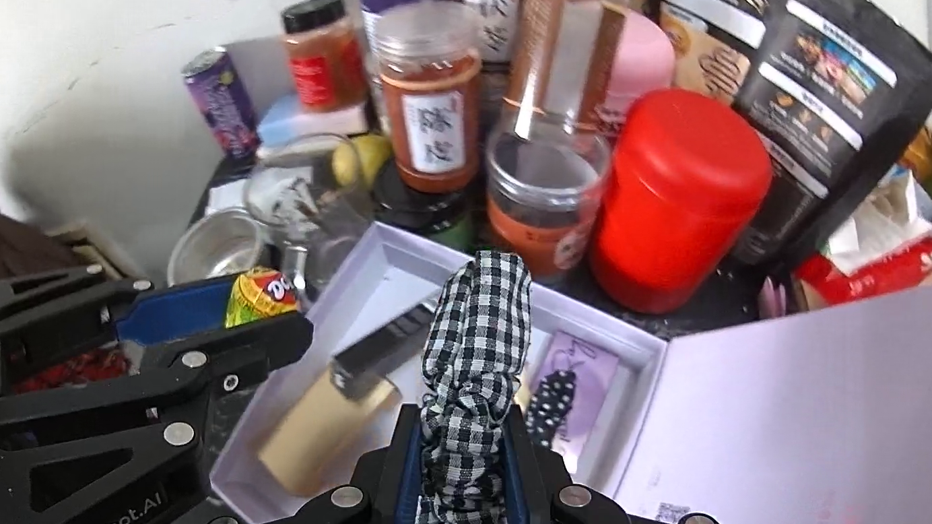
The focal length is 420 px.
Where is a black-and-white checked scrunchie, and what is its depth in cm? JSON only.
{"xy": [478, 337], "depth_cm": 11.4}
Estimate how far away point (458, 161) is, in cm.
25.4
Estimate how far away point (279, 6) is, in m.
0.29
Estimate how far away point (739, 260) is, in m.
0.30
